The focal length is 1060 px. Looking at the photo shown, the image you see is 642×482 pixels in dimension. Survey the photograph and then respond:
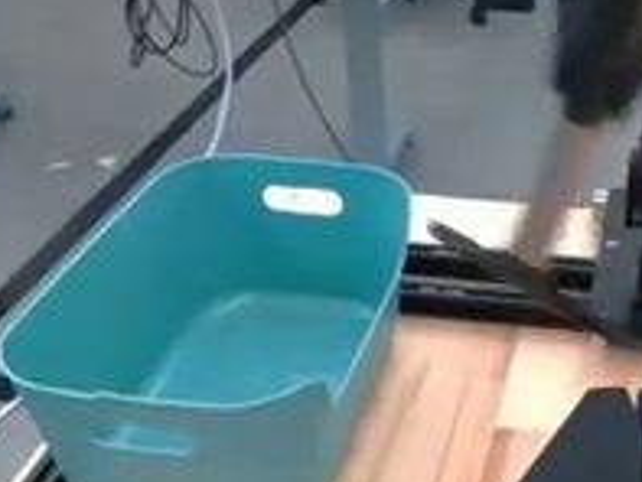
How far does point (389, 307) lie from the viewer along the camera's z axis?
2.326ft

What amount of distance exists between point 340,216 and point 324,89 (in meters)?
2.517

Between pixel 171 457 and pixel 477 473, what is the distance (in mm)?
192

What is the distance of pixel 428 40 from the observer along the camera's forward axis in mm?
3586

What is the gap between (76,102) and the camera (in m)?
3.350

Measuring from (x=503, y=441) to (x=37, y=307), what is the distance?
296mm

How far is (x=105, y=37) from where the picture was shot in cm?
384.6

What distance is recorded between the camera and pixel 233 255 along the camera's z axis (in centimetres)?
83.1

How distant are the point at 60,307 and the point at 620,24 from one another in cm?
44.2

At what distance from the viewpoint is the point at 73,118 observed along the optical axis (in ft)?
10.690

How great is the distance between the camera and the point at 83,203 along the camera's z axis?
2.815m

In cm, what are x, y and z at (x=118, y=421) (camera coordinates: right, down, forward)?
(-10.2, 9.5, 58.4)

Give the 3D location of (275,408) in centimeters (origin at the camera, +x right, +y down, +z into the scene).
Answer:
(-2.1, 8.8, 56.5)

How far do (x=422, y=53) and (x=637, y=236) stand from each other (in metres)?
2.746

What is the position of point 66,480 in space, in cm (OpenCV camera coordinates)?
(-14.9, 14.6, 68.1)

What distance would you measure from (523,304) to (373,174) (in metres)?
0.153

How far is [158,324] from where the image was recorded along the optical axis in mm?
779

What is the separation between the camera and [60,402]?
1.938 feet
